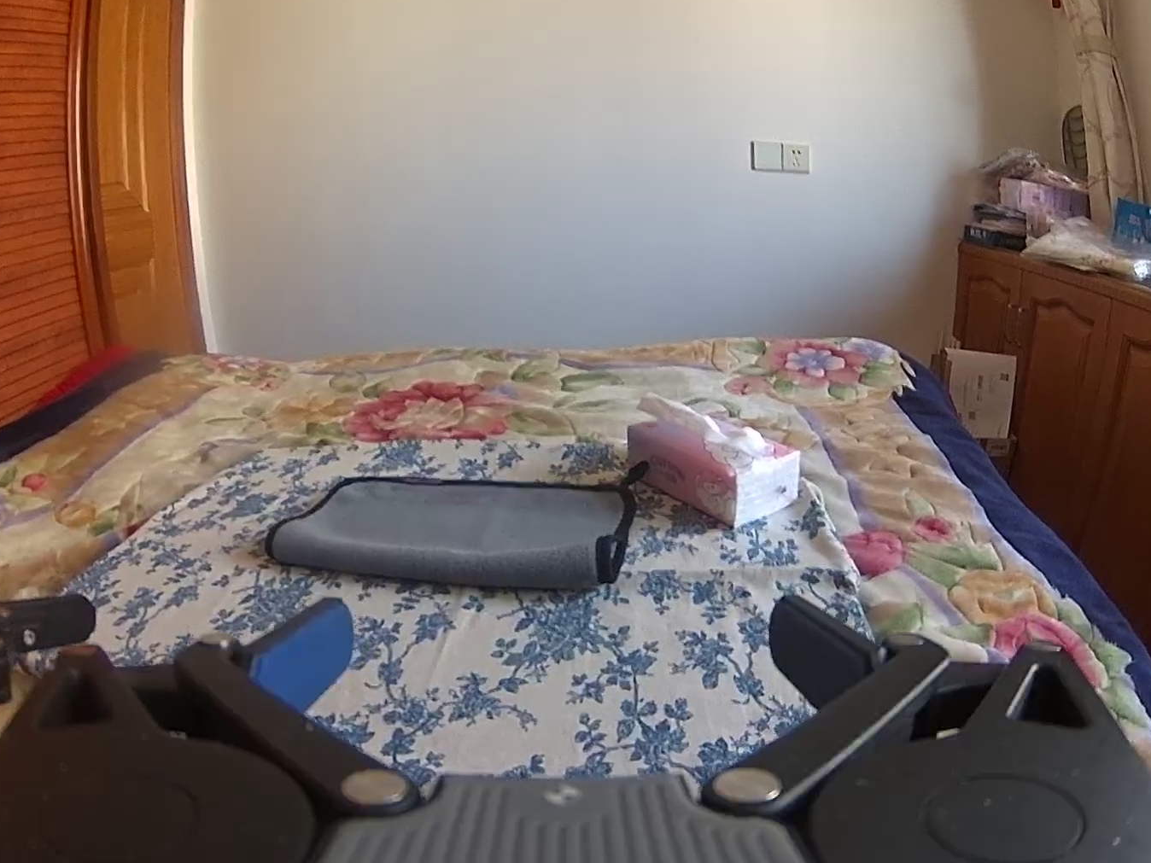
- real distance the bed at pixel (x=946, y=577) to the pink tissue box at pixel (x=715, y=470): 24.3 cm
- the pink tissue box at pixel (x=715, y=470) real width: 8.7 cm
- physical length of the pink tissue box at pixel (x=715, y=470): 18.2 cm
